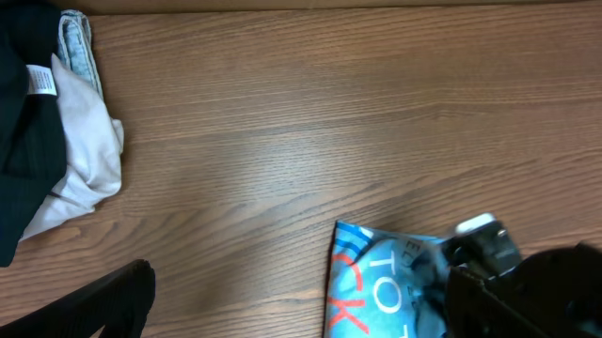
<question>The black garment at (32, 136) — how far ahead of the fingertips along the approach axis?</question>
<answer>17.9 centimetres</answer>
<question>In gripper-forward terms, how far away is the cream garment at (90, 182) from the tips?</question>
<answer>18.3 centimetres</answer>
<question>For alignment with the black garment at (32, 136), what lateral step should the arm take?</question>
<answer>Left 23.5 centimetres</answer>
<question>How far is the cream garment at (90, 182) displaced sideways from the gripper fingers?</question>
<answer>Left 20.1 centimetres</answer>
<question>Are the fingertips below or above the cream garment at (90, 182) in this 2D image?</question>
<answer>Below</answer>
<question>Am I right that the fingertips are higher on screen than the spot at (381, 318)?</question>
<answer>Yes</answer>
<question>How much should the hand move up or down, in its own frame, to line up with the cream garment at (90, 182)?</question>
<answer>Down 6.6 centimetres</answer>
